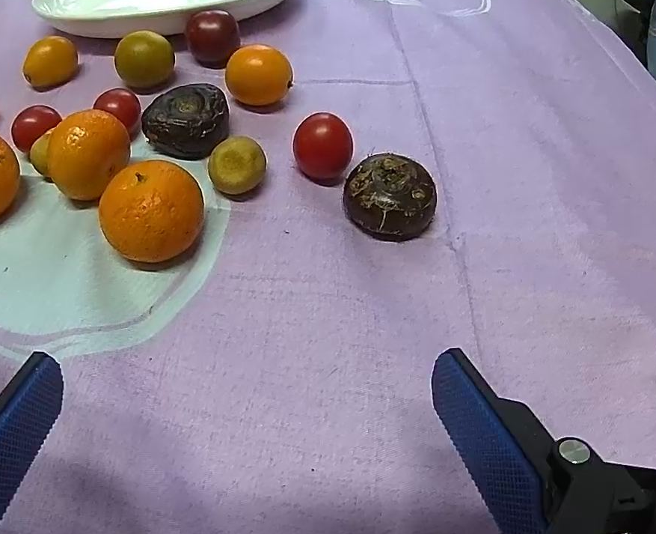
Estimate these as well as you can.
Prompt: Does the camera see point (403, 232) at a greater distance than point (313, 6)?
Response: Nope

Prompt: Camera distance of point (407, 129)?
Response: About 25.5 cm

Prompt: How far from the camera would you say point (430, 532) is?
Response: About 12.7 cm

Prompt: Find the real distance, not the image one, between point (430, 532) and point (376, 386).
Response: About 5.5 cm

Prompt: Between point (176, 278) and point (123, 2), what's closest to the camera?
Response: Point (176, 278)

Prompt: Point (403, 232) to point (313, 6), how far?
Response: About 27.3 cm

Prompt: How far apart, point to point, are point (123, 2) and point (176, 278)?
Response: About 33.2 cm

